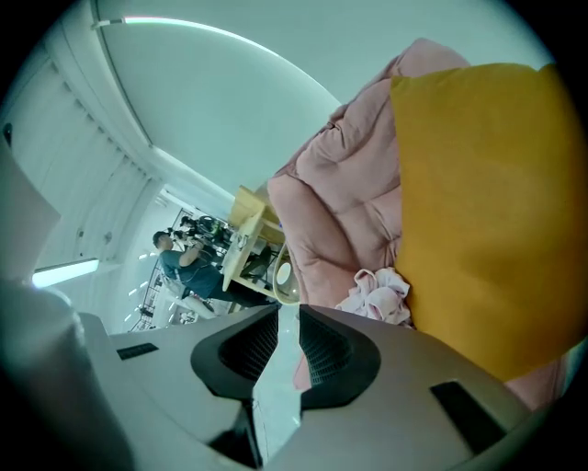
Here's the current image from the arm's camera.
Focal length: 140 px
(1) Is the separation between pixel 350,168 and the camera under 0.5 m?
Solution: Yep.
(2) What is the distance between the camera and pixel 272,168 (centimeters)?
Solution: 107.5 cm.
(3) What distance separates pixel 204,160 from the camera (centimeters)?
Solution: 126.6 cm.
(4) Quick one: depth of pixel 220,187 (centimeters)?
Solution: 173.7 cm.
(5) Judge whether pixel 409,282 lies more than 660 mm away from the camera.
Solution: Nope.
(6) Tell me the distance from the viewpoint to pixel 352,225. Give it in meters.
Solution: 0.422 m.
